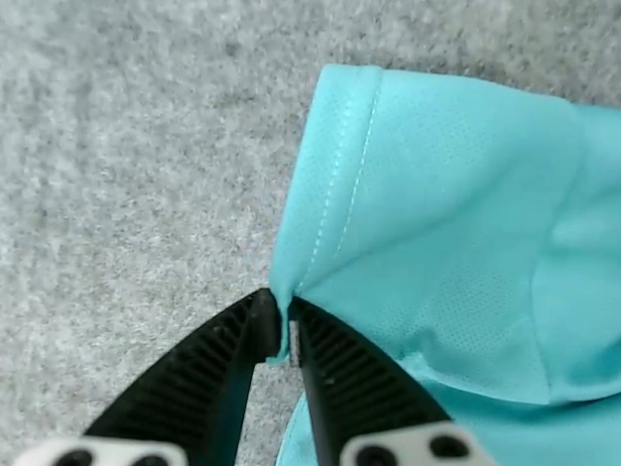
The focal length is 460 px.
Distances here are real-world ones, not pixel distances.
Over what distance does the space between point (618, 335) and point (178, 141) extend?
0.493 feet

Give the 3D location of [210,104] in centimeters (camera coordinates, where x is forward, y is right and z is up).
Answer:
(13.6, -3.0, 3.8)

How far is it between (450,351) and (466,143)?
0.07 meters

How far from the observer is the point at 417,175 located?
12.8 cm

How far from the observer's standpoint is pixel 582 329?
5.87 inches

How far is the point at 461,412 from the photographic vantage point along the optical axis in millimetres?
156

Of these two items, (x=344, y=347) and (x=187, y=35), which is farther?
(x=187, y=35)

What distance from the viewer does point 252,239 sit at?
152mm

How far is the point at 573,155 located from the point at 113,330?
6.14 inches

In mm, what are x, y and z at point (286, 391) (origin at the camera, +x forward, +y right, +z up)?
(174, -9, -60)

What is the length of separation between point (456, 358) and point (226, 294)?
0.259 feet

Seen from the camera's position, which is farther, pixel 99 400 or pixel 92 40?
pixel 99 400

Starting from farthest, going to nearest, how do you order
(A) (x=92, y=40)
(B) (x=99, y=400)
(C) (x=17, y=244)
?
(B) (x=99, y=400), (C) (x=17, y=244), (A) (x=92, y=40)

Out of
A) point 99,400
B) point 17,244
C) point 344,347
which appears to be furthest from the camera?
point 99,400

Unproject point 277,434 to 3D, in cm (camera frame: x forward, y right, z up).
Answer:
(18.1, -1.3, -7.9)

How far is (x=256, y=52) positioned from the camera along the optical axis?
131mm

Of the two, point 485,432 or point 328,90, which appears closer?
point 328,90

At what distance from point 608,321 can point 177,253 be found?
14.0cm

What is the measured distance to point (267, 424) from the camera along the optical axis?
7.06 inches

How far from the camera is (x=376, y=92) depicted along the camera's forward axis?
12.2cm

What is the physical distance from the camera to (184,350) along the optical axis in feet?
0.34

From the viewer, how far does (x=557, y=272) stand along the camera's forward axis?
0.476 feet

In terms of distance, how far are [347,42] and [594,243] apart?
3.71 inches
